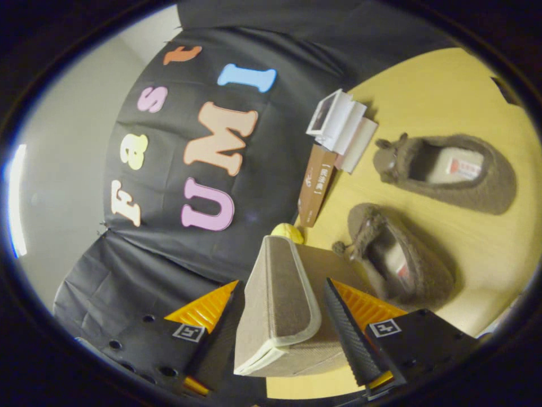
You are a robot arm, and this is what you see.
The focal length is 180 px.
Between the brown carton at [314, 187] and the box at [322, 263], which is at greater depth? The brown carton.
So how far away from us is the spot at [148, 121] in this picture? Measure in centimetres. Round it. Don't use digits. Eighty centimetres.
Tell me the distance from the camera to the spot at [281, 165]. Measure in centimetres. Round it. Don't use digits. Eighty-nine centimetres.
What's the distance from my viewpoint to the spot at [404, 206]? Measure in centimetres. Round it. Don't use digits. Twenty-three centimetres.
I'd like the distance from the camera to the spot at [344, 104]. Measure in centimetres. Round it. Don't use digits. Forty centimetres.
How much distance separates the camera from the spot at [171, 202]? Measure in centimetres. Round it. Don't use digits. Ninety-four centimetres.
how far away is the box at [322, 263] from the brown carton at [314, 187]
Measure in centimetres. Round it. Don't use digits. Thirty centimetres.
